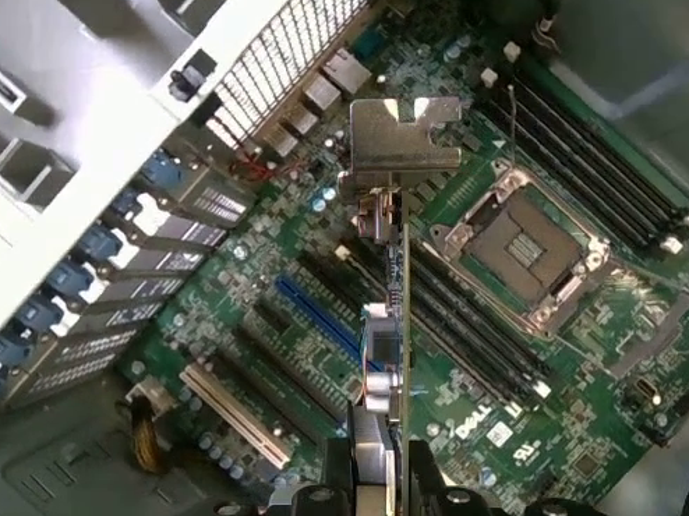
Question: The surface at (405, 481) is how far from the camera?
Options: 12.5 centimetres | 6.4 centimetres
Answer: 12.5 centimetres

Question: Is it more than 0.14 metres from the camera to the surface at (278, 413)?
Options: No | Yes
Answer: Yes

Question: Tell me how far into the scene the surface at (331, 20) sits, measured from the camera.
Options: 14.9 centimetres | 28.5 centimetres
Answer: 28.5 centimetres

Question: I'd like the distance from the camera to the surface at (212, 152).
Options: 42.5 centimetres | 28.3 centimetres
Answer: 28.3 centimetres

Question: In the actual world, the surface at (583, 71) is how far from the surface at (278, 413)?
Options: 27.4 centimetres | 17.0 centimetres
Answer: 27.4 centimetres

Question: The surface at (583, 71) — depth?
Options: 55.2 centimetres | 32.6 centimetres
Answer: 32.6 centimetres

